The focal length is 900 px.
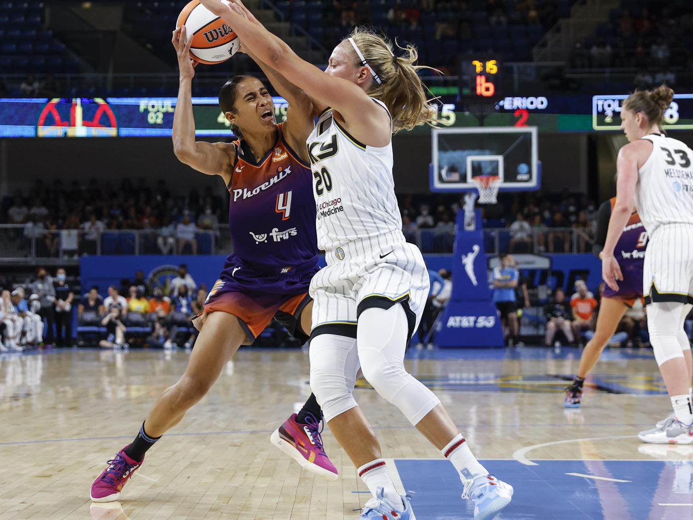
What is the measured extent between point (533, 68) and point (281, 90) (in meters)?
17.2

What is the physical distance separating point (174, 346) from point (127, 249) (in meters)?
3.47

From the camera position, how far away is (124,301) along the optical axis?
1761cm

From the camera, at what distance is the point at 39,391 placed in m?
8.86

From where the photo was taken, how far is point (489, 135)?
16594 millimetres

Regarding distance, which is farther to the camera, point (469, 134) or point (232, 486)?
point (469, 134)

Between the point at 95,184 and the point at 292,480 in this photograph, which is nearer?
the point at 292,480

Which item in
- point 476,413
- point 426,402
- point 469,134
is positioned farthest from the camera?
point 469,134

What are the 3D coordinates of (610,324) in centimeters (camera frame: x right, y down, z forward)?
(198, 48, 680)

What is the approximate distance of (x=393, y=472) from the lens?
4.49 metres

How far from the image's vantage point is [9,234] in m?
20.6

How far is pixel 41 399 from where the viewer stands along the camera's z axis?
808 centimetres

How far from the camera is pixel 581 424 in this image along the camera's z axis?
20.7 feet

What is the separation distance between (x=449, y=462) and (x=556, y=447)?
846mm

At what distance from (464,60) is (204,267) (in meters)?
7.07

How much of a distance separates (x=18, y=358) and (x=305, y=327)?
11.1m

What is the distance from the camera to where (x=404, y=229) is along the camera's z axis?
19968 mm

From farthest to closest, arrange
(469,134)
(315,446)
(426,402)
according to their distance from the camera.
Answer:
(469,134), (315,446), (426,402)

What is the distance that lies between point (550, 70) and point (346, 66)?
58.5ft

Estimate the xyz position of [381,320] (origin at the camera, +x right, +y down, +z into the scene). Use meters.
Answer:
(0.13, 0.22, 3.28)

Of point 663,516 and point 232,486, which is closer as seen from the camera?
point 663,516

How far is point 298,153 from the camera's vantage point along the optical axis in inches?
163

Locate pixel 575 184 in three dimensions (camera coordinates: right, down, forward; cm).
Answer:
(651, -214, 2574)
